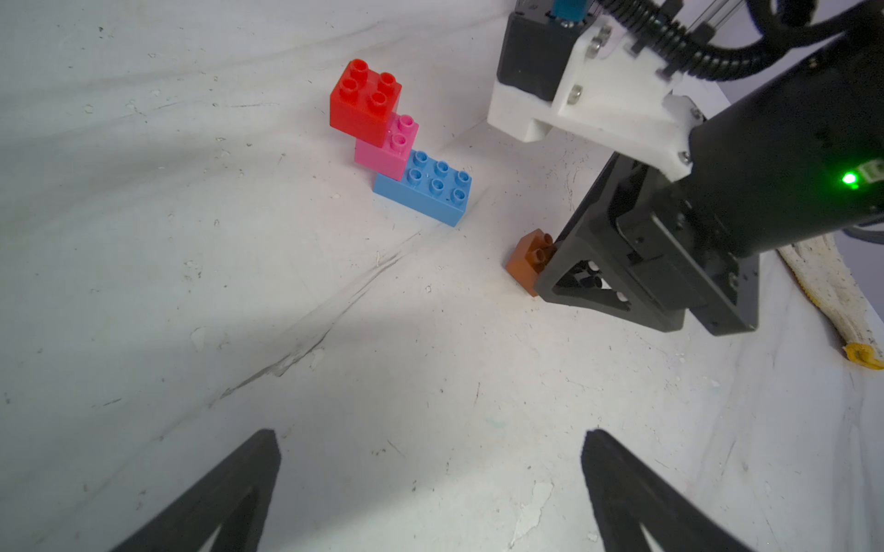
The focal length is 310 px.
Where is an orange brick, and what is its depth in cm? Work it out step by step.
Pixel: (529, 261)
Edges: (520, 284), (541, 230)
Apparent span = √((541 - 520)² + (284 - 230)²) = 58 px
True span ≈ 3.9 cm
Distance = focal length × true span / apparent span = 310 × 3.9 / 58 = 20.8 cm
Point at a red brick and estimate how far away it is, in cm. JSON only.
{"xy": [363, 102], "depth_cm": 16.8}
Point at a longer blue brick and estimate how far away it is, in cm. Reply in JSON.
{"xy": [425, 191], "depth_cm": 20.8}
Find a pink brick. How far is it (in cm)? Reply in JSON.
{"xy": [387, 147], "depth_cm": 18.5}
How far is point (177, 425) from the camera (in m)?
0.136
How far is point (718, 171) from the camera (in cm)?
11.6
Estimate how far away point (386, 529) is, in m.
0.147
